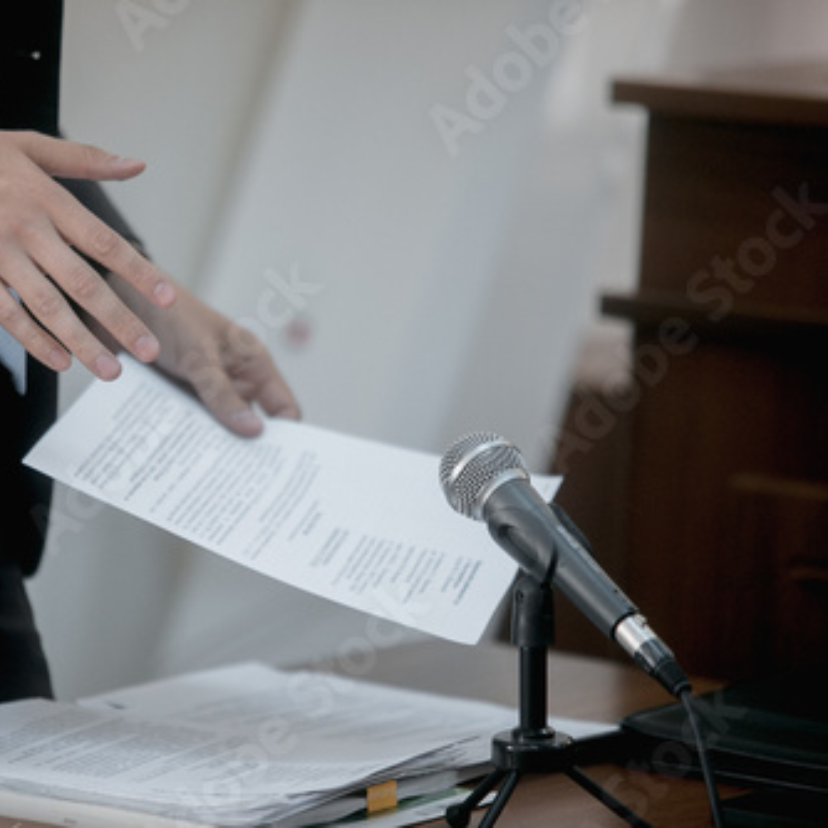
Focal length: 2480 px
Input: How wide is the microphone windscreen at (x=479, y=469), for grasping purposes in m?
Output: ~0.05 meters
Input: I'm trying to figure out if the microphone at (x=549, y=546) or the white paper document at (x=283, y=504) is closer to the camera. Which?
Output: the microphone
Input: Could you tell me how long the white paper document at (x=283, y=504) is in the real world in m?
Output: ~0.29 meters
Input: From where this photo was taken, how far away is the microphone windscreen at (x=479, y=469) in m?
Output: ~1.36 meters
